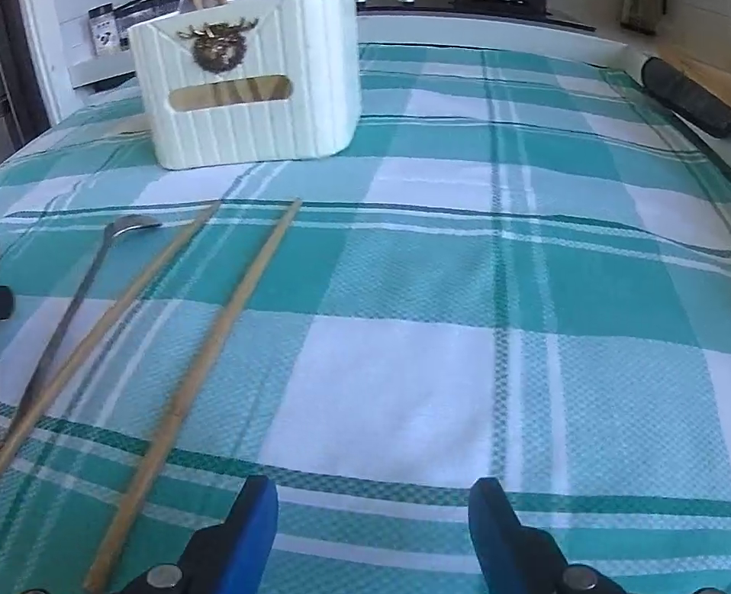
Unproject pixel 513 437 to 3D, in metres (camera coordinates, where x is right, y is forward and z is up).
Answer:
(0.051, 0.150, -0.047)

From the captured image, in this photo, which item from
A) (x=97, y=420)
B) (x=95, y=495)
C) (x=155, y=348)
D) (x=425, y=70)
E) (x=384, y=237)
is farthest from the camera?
(x=425, y=70)

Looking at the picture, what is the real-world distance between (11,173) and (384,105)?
1.443 ft

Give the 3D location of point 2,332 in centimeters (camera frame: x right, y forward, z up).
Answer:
(-20.9, 21.0, -1.2)

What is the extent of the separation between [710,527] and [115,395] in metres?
0.232

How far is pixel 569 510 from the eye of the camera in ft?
0.418

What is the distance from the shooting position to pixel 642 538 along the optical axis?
11.5 cm

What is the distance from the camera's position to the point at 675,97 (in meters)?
0.402

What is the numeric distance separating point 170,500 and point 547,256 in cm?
20.5

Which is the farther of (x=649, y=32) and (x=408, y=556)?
(x=649, y=32)

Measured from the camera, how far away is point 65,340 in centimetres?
20.0

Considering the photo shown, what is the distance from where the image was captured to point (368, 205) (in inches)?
10.73

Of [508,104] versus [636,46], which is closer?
[508,104]

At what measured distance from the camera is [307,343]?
0.189m

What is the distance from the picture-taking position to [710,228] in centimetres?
25.3

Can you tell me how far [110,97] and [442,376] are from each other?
741 millimetres

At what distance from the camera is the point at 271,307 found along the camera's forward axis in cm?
20.8

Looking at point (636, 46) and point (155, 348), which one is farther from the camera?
point (636, 46)

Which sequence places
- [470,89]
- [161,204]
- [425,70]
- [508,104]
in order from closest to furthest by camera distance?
[161,204] < [508,104] < [470,89] < [425,70]

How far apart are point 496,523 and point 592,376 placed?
0.337 ft

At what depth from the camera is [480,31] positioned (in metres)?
0.620

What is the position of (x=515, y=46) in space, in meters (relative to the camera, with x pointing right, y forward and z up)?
(0.224, 0.622, 0.392)

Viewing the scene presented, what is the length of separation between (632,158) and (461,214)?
0.193 meters
